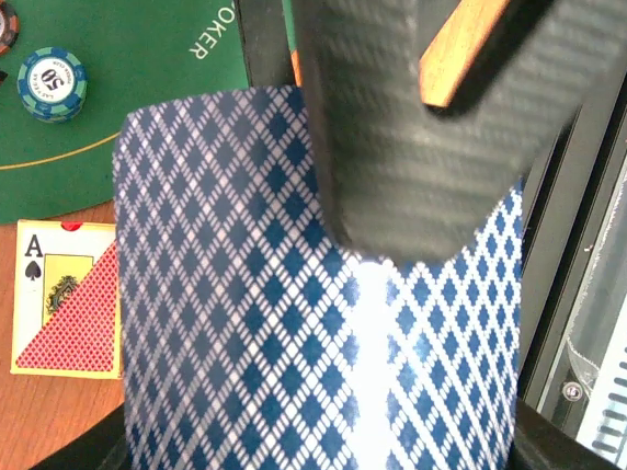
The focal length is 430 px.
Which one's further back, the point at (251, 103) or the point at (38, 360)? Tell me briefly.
The point at (38, 360) is the more distant one.
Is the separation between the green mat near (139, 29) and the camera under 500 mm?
Yes
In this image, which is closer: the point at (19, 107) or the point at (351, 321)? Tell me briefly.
I'd say the point at (351, 321).
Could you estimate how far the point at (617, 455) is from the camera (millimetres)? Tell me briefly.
Somewhere near 280 mm.
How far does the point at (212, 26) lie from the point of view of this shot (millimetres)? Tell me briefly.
About 271 mm.
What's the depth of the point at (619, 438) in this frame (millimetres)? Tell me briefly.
The camera is 279 mm from the point at (619, 438).
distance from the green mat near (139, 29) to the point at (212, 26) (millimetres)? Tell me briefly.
Approximately 46 mm.
